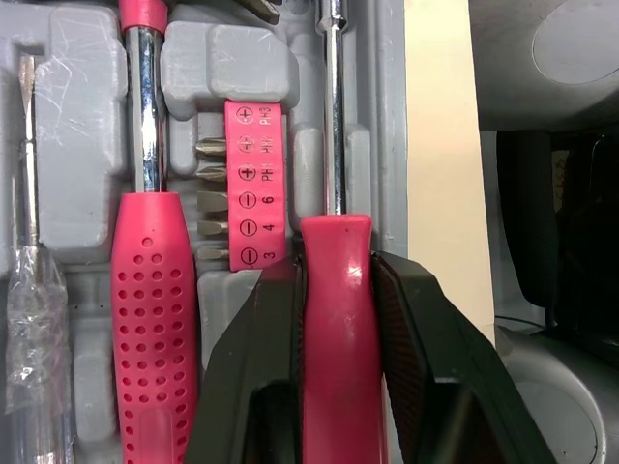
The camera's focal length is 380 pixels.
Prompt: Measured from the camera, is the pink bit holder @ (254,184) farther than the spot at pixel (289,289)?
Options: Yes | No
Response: Yes

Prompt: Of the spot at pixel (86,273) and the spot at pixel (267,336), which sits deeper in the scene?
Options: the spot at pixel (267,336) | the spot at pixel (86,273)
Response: the spot at pixel (86,273)

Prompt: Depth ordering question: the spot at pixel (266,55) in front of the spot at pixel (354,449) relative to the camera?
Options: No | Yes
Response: No

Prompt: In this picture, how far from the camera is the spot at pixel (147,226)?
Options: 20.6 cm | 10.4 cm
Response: 10.4 cm

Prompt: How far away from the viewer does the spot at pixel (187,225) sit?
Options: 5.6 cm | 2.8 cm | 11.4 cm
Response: 11.4 cm

